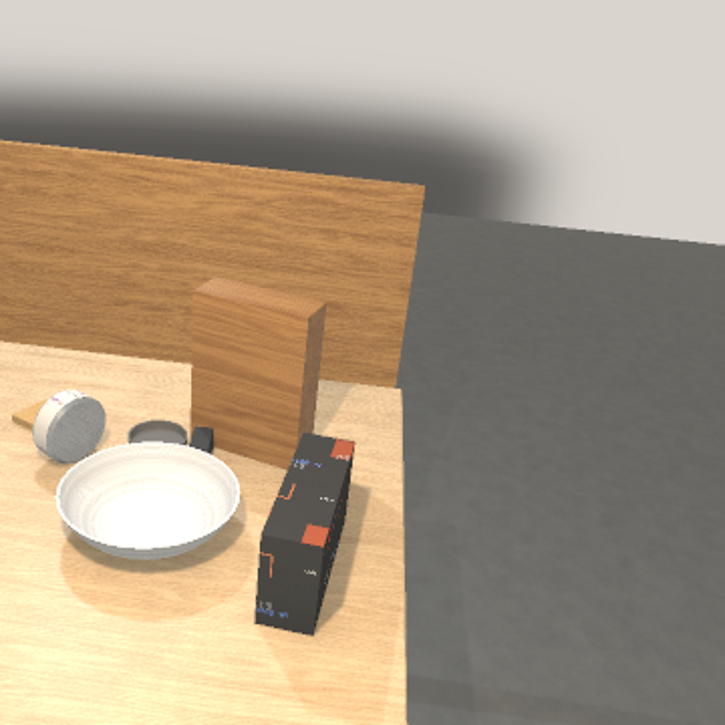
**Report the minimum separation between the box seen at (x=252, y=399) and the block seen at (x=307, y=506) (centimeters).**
7.8 cm.

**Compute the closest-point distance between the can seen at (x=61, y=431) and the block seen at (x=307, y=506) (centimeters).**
25.7 cm.

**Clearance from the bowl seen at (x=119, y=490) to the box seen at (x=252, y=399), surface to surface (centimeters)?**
8.2 cm.

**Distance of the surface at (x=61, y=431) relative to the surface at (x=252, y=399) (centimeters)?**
22.5 cm.

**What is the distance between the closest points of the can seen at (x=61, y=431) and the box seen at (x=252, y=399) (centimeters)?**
10.5 cm.

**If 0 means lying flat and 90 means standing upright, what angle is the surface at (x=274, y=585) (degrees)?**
90°.

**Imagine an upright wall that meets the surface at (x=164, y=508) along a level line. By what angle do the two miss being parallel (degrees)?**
88°.

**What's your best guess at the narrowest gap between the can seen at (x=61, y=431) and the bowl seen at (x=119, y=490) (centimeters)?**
5.8 cm.

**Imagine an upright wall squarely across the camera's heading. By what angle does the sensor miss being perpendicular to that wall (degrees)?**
64°.

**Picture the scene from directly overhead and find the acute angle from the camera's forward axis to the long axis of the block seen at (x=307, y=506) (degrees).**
5°.

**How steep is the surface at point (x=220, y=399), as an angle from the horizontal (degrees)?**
90°.

